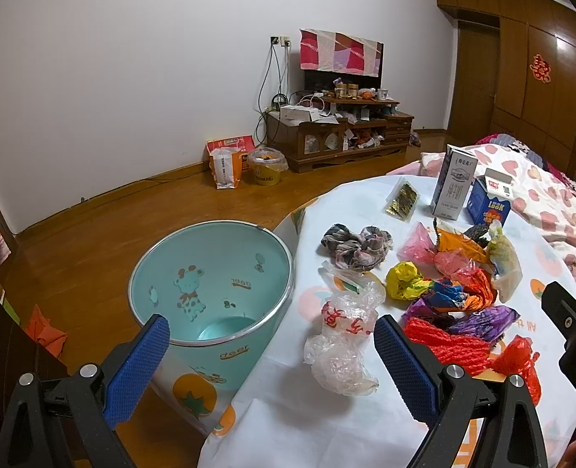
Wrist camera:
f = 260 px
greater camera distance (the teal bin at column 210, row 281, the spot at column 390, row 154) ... the spot at column 390, row 154
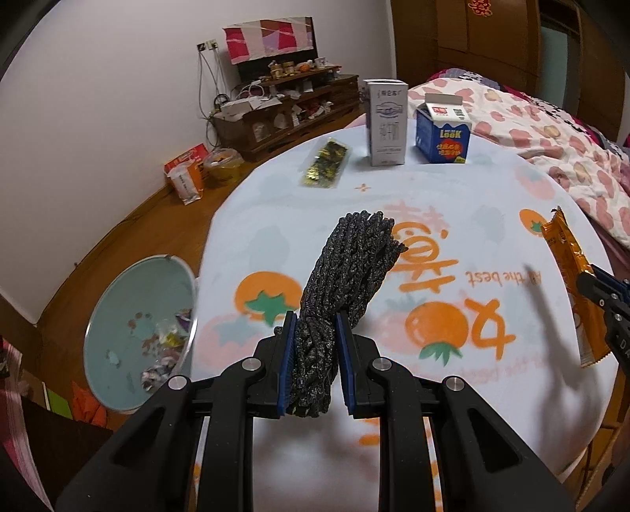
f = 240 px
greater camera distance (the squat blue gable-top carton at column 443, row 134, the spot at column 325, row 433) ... the squat blue gable-top carton at column 443, row 134
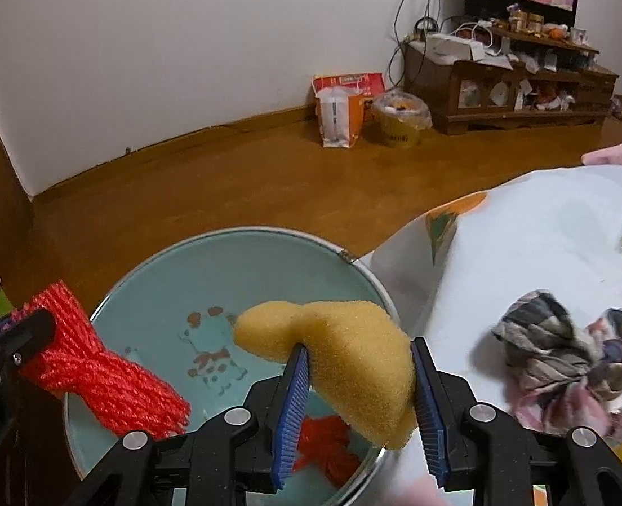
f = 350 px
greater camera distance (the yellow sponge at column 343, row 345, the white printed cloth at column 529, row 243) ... the white printed cloth
